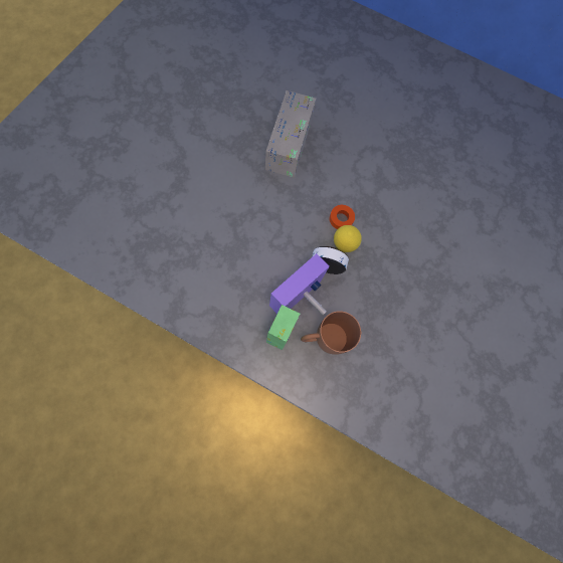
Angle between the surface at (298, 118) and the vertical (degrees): 90
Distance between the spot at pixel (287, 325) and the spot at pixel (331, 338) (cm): 17.8
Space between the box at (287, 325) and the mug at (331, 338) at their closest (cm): 2.5
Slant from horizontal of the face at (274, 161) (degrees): 90
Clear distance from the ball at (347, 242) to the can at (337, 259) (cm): 2.2
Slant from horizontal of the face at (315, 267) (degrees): 0
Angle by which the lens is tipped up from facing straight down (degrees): 17
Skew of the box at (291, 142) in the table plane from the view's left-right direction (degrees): 75
